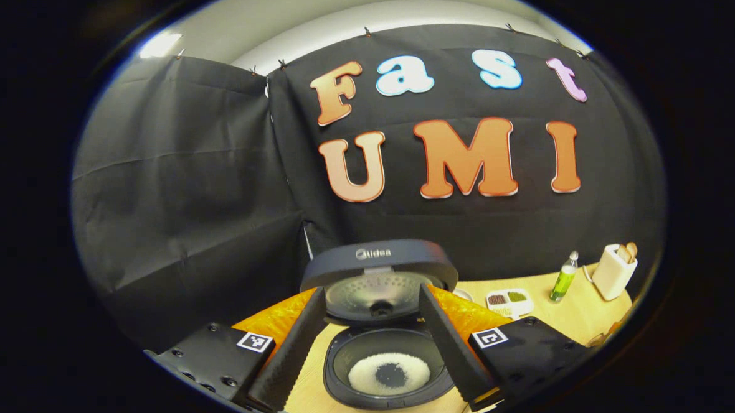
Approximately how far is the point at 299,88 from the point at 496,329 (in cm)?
120.5

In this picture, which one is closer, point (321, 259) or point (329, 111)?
point (321, 259)

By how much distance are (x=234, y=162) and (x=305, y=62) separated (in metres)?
0.758

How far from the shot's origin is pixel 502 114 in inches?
19.84

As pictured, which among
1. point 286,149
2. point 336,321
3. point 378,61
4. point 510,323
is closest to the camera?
point 510,323

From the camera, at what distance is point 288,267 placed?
92.3 centimetres

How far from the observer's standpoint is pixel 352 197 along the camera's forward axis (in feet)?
2.870

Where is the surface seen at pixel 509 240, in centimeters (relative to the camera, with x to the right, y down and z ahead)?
(53.6, 14.6, 60.2)

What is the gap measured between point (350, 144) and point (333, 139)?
99 millimetres

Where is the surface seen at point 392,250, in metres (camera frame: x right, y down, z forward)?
(0.028, 0.055, 0.214)

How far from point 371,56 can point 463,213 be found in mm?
865

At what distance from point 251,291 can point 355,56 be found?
129.2 cm

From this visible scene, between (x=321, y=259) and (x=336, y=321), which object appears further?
(x=336, y=321)

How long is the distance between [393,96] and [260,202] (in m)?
0.770

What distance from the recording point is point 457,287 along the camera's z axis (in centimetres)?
64.1

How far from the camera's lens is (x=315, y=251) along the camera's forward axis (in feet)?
3.600

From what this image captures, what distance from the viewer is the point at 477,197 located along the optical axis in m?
0.620

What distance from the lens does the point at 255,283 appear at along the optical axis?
0.697 m

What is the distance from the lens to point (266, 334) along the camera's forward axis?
7.1cm

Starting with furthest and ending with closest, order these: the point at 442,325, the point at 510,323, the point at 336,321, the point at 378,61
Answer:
the point at 378,61 > the point at 336,321 > the point at 442,325 > the point at 510,323

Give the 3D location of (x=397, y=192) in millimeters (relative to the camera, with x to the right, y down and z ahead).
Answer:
(117, -62, 759)

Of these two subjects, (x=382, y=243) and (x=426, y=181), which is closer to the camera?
(x=382, y=243)

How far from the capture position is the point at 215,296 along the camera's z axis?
19.23 inches
